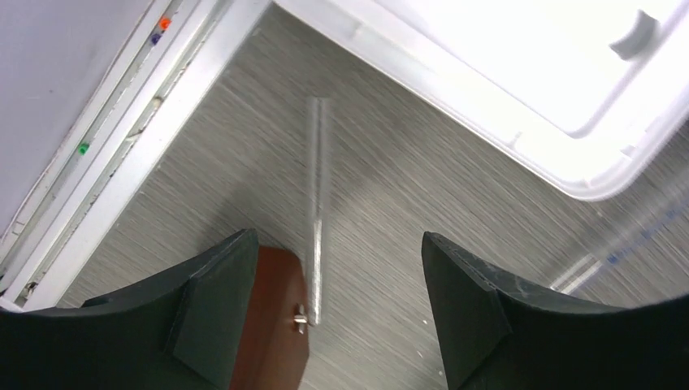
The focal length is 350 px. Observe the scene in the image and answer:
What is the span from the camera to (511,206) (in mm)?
267

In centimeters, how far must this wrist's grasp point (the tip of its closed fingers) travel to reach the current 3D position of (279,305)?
10.2

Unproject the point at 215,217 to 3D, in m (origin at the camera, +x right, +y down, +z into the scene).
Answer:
(-0.099, 0.017, 0.270)

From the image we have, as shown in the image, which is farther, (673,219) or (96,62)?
(673,219)

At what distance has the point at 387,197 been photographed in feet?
0.872

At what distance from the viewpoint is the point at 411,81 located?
230 mm

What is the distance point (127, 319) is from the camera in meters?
0.061

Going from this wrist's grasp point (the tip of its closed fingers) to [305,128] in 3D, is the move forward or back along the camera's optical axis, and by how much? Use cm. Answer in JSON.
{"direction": "forward", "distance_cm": 10.3}

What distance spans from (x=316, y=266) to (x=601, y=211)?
0.226m

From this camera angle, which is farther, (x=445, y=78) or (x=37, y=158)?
(x=37, y=158)

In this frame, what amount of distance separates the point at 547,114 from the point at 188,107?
0.256 m

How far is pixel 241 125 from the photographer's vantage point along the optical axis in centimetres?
25.2

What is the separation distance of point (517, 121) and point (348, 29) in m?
0.130

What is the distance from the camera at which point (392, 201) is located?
266 millimetres

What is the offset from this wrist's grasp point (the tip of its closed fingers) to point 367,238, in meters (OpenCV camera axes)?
(0.021, 0.015, 0.125)

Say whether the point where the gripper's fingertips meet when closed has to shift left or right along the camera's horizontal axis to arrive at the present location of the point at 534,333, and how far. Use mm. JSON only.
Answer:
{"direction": "right", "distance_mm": 37}

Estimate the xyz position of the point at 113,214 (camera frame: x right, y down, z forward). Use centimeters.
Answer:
(-18.6, 1.5, 28.0)

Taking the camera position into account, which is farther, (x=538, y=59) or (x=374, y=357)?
(x=374, y=357)

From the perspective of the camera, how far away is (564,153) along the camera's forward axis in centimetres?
24.6

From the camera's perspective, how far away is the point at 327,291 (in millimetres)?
287

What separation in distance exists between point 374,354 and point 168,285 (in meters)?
0.255

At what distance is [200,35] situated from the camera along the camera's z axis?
0.807ft

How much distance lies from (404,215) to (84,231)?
0.260 m

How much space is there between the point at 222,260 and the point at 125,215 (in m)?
0.208

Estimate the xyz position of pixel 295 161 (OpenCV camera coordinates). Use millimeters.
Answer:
(-36, -25, 259)
